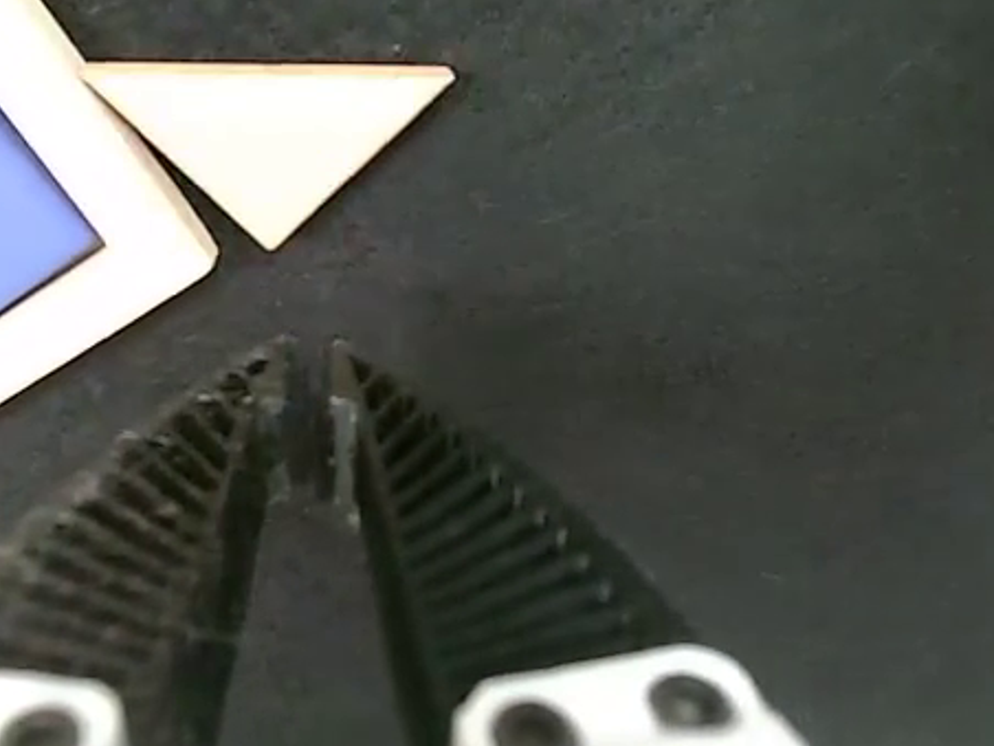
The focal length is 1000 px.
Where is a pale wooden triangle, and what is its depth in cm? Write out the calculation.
Position in the image: (273, 135)
Edge pixels: (267, 249), (269, 64)
Size in pixels = √((269 − 267)² + (249 − 64)²) = 185 px
True size ≈ 2.9 cm
Distance from the camera = focal length × true size / size in pixels = 1000 × 2.9 / 185 = 15.7 cm
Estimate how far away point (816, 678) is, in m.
0.203
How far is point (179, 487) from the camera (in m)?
0.103
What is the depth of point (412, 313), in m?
0.164
